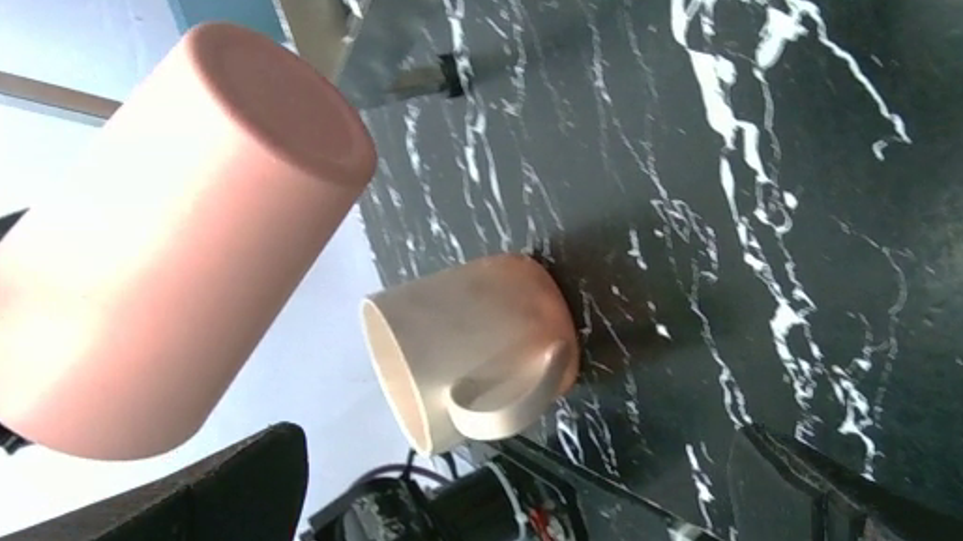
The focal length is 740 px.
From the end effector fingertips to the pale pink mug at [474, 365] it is 19.7 centimetres.
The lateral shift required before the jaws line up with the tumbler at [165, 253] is 9.8 centimetres to the left.
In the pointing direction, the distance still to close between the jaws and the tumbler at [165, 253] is 6.8 centimetres.
